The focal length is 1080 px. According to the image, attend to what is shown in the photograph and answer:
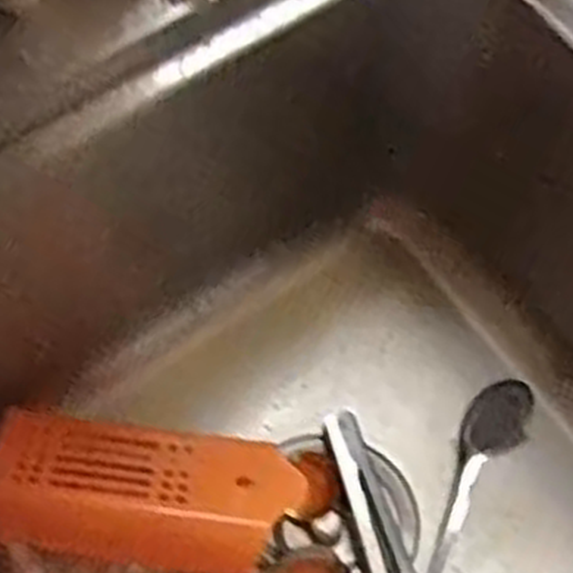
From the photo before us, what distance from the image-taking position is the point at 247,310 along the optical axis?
702mm

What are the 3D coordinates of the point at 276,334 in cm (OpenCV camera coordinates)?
(-0.6, 3.1, 70.4)

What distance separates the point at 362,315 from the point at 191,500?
0.605 feet

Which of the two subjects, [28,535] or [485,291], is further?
[485,291]

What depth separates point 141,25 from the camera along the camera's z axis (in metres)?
0.505

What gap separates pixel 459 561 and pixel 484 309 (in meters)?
0.160

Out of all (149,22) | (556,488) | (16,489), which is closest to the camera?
(149,22)

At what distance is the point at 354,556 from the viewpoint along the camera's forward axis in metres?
0.629

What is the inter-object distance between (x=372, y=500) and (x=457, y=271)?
6.25 inches

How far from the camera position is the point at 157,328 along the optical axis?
0.679 meters

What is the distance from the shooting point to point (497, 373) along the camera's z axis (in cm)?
68.9

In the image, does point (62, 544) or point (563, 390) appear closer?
point (62, 544)

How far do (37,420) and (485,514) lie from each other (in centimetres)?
27.3

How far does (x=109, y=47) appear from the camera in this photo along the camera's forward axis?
1.646ft

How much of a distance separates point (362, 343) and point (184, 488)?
174 mm

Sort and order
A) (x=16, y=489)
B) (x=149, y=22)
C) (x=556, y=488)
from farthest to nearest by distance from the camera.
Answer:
(x=556, y=488) > (x=16, y=489) > (x=149, y=22)

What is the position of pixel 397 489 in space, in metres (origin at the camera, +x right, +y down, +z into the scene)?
(0.068, 0.124, 0.653)

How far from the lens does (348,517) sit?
63.5 centimetres

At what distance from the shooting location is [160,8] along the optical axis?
50.9 cm

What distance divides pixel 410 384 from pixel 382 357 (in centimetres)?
2.5

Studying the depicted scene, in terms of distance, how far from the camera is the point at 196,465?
0.598m

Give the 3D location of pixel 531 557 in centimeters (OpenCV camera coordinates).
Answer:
(14.7, 16.3, 63.9)
